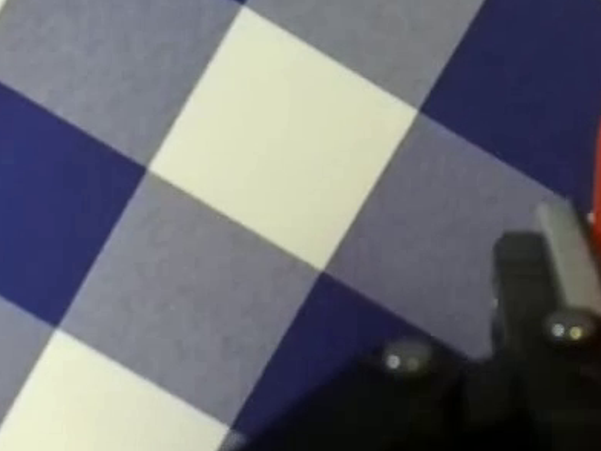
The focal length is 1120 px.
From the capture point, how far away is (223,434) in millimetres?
257

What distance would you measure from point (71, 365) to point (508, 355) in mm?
147

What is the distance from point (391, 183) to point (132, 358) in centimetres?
6.9

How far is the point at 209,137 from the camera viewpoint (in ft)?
0.808

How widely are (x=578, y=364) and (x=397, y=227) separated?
12.6 cm

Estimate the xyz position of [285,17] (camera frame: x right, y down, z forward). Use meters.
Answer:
(-0.003, -0.045, 0.241)

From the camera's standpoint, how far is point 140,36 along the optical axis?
24.4 cm

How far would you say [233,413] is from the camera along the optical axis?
0.838 feet

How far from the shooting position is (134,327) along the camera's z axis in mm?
255

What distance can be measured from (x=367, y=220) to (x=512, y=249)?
90 mm

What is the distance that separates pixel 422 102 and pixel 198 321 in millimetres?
69

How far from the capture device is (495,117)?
0.240 m

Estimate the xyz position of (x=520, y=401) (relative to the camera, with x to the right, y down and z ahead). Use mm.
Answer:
(24, 19, 120)

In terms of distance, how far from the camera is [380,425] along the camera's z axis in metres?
0.110

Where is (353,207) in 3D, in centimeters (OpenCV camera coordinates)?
(1.2, -0.4, 24.6)

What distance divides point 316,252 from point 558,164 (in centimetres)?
5.6

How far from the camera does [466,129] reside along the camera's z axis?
241mm

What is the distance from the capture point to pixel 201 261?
0.251 meters
